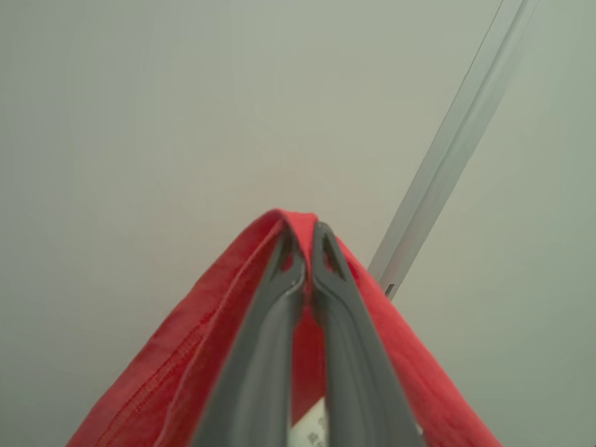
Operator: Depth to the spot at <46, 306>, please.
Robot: 326 mm
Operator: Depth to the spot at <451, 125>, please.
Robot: 395 mm
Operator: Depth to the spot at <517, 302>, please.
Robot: 553 mm
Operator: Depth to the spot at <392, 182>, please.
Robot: 396 mm
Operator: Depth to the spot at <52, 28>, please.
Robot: 251 mm
